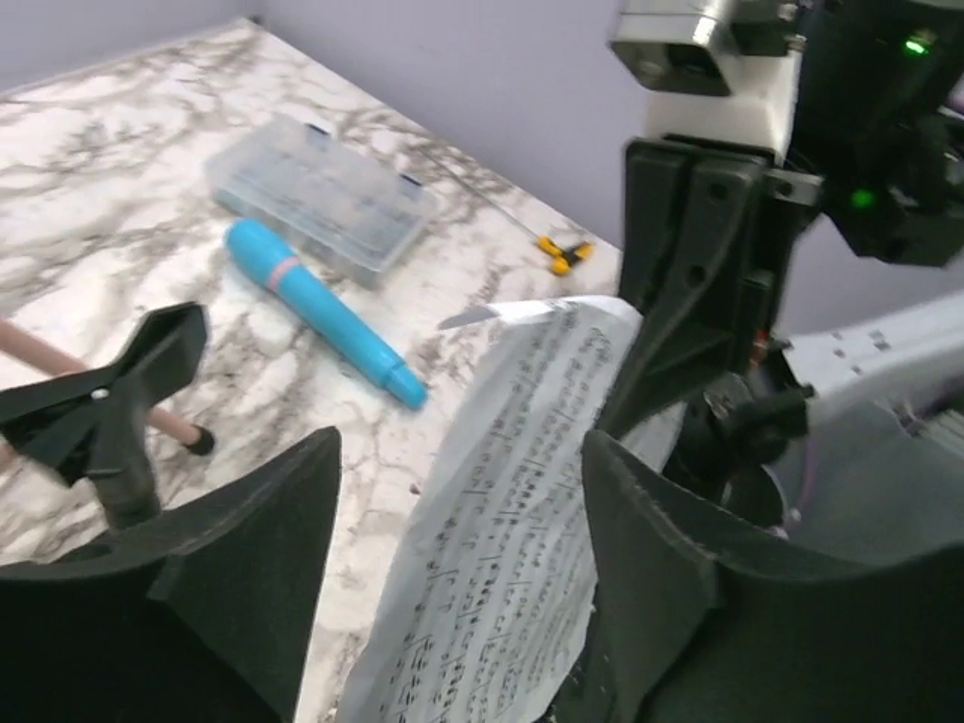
the blue toy microphone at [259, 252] lateral side relative to the gripper: left
the sheet-music page left-right offset from the gripper axis: 0.3 cm right
fingertip approach distance the blue toy microphone: 33.4 cm
